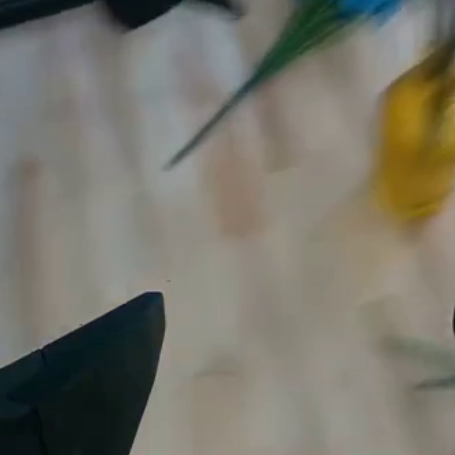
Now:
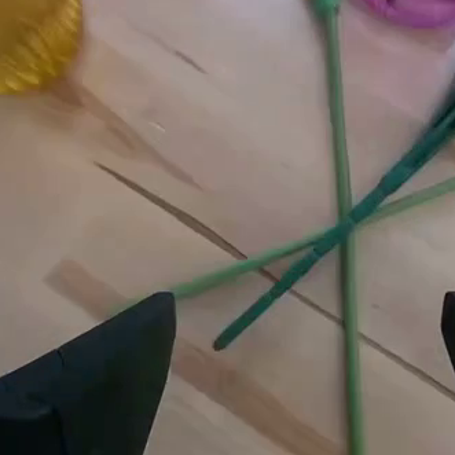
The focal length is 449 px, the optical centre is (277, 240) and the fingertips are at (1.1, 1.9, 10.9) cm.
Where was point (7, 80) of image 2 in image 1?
[405, 211]
